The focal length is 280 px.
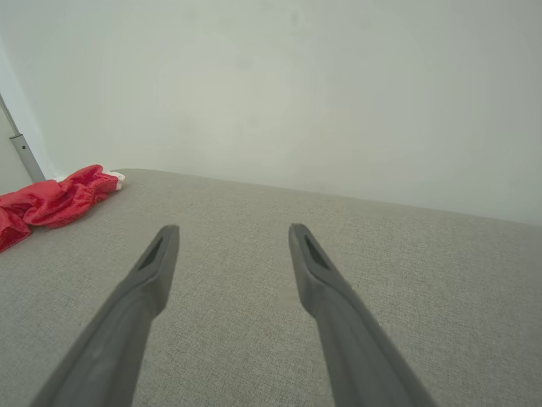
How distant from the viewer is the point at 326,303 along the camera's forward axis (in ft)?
0.256

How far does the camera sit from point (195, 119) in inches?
24.45

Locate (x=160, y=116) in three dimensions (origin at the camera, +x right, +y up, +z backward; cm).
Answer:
(-27.4, 21.4, -65.6)

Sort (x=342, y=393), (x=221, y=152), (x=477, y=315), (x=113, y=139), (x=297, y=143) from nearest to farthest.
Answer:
(x=342, y=393), (x=477, y=315), (x=297, y=143), (x=221, y=152), (x=113, y=139)

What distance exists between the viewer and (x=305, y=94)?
50.4cm

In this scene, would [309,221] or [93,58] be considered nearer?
[309,221]

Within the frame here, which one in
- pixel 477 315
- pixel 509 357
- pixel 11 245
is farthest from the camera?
pixel 11 245

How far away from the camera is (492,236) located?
12.61 inches

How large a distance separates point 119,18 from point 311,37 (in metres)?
0.441

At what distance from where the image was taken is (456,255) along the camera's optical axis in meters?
0.287

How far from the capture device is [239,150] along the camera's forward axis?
0.614m

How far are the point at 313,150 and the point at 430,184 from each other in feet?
0.681

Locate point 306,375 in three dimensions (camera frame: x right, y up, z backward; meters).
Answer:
(0.024, -0.117, -0.190)

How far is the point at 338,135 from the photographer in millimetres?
516

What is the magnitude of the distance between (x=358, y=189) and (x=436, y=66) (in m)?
0.228

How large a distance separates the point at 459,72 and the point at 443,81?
0.071ft

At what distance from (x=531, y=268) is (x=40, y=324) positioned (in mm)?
461

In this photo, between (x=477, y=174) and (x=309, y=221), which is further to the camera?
(x=477, y=174)

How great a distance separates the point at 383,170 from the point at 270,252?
0.319m

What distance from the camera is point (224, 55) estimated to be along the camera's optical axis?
0.525 meters

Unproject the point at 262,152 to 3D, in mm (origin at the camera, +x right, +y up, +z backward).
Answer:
(-20, 109, -593)

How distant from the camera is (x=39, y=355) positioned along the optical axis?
20.9 centimetres

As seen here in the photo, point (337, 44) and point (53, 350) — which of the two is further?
point (337, 44)
